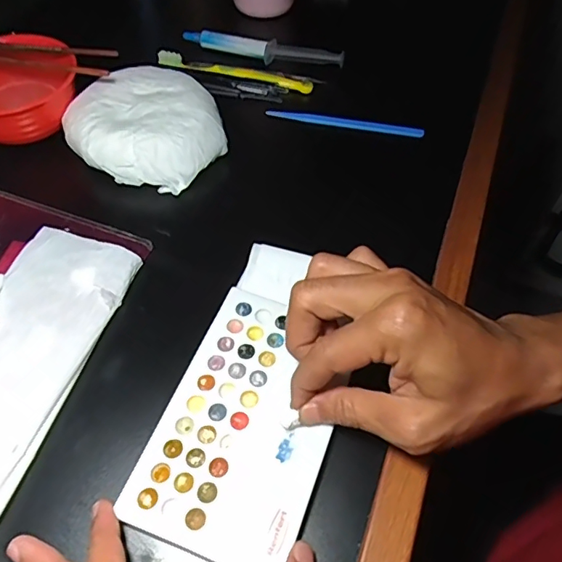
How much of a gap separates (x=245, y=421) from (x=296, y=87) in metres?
0.328

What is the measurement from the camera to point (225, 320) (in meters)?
0.324

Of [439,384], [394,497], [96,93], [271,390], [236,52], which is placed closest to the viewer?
[439,384]

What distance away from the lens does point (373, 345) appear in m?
0.240

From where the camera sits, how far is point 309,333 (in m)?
0.269

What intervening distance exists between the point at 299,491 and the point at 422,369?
0.310 feet

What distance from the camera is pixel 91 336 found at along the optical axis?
12.37 inches

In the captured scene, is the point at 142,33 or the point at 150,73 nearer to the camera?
the point at 150,73

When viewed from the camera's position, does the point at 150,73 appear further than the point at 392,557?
Yes

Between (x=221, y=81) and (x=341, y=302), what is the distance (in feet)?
1.028

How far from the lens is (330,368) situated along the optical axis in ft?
0.831

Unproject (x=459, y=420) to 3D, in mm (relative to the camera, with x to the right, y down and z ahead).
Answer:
(85, 67, 242)

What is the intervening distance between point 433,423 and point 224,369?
0.410ft

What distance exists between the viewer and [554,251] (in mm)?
1150

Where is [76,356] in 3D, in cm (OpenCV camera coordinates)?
(-12.4, 4.5, 30.5)

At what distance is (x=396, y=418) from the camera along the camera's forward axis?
25.0cm

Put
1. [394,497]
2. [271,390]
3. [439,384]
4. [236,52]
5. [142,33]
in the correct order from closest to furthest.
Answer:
[439,384] → [394,497] → [271,390] → [236,52] → [142,33]

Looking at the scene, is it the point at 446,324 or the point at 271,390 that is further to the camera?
the point at 271,390

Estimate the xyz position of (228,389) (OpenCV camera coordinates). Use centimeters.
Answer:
(-3.1, 6.4, 29.7)

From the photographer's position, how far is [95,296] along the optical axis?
13.04 inches

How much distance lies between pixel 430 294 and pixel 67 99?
1.134 ft

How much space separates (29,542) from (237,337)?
152mm

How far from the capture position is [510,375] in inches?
9.69
